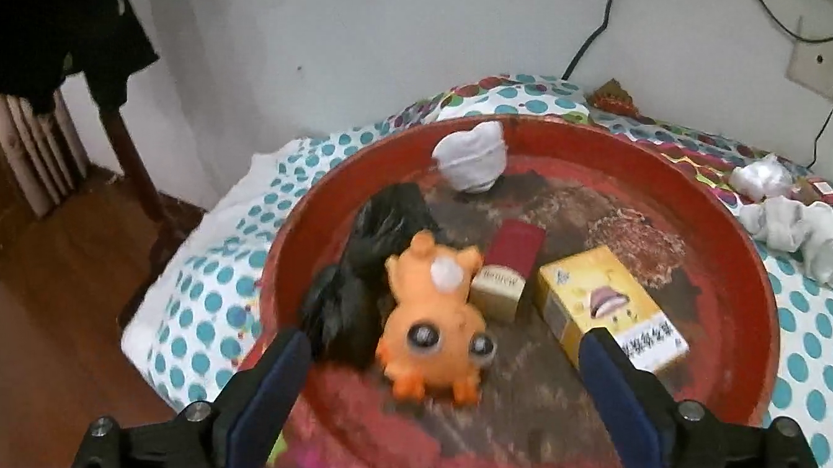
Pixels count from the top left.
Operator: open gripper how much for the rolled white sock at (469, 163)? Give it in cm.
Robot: Just about 5.7 centimeters.
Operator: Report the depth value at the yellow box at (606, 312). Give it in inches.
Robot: 7.4 inches from the camera.
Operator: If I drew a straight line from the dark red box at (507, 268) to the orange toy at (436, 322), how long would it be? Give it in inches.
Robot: Approximately 2.4 inches.
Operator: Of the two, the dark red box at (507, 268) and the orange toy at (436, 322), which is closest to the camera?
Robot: The closer one is the orange toy.
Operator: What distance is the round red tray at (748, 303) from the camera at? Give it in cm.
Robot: 19.3 centimeters or so.
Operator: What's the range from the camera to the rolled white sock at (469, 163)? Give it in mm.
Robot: It's about 288 millimeters away.
